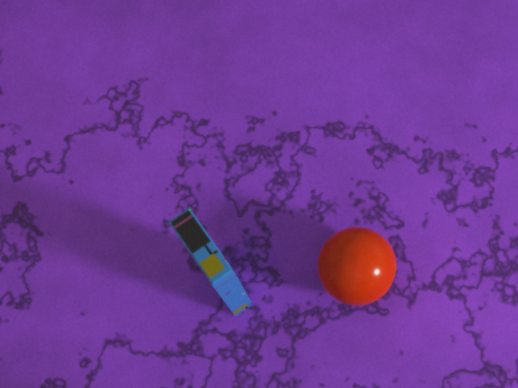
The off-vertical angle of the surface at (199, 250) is 90 deg.
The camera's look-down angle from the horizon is 73 deg.
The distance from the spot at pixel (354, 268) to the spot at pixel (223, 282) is 7cm.
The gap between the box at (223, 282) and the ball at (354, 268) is 4cm.
